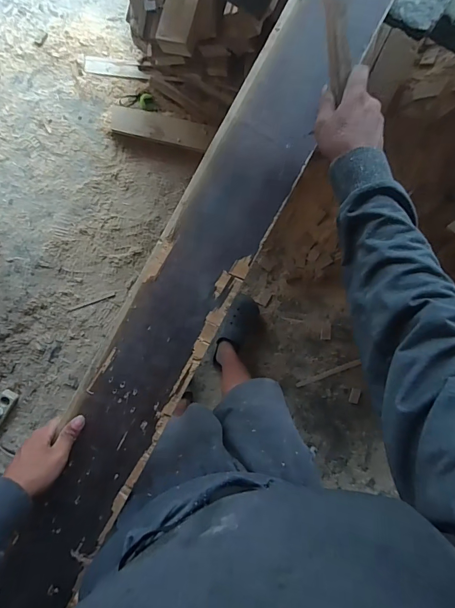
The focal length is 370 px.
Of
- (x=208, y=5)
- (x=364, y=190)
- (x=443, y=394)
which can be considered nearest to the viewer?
(x=443, y=394)

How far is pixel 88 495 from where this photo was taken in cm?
54.0

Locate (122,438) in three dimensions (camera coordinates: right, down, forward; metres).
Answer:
(-0.156, 0.194, 0.542)

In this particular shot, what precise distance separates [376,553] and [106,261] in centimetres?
135.3

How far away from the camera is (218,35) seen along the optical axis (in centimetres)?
104.2

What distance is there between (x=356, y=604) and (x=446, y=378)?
17.7cm

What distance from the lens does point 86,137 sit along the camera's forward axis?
1.385 meters

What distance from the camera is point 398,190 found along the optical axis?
0.406m

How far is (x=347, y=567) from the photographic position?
0.255m

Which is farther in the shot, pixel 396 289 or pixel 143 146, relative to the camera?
pixel 143 146

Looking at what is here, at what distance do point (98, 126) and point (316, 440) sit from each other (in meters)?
1.513

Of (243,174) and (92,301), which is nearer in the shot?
(243,174)

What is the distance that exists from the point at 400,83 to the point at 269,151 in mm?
805

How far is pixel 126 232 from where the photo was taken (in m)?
1.424

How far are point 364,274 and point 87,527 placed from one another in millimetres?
518

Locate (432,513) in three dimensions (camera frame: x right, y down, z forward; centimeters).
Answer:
(13.3, 13.5, 24.9)

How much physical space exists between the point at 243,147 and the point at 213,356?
3.277 ft

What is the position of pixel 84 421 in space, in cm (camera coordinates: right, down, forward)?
(-20.9, 16.8, 53.5)

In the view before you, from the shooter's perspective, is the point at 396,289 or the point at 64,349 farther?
the point at 64,349

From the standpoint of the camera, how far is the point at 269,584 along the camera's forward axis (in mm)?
259

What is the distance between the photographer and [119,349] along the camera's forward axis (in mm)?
538

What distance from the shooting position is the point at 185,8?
0.939 m

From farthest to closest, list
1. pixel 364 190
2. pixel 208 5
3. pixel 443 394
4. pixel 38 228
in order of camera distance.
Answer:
pixel 38 228 > pixel 208 5 > pixel 364 190 > pixel 443 394
